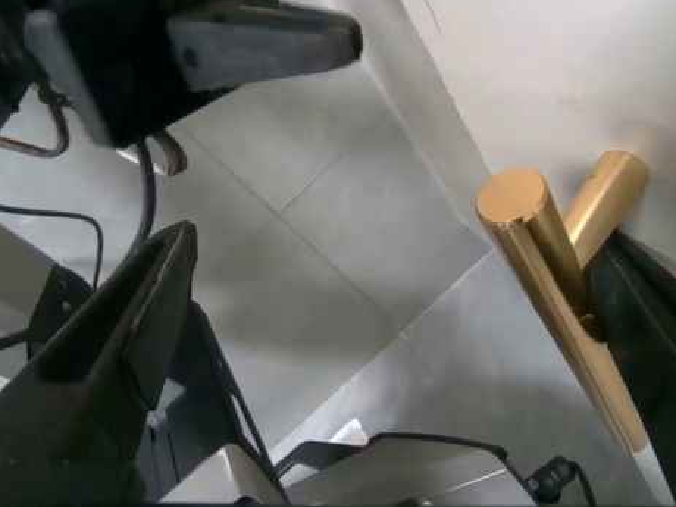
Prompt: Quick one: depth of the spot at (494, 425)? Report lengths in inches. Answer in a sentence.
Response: The range from the camera to the spot at (494, 425) is 29.4 in.

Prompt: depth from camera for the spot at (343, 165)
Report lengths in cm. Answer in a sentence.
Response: The distance between the lens and the spot at (343, 165) is 61.6 cm.

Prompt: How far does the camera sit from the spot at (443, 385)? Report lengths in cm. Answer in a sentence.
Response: The distance from the camera to the spot at (443, 385) is 83.4 cm.

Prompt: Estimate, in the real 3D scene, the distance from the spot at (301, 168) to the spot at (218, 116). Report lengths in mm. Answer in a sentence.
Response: In the real scene, the spot at (301, 168) and the spot at (218, 116) are separated by 120 mm, point to point.

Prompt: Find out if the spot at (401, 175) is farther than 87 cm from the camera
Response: No

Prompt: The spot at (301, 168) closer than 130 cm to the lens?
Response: Yes

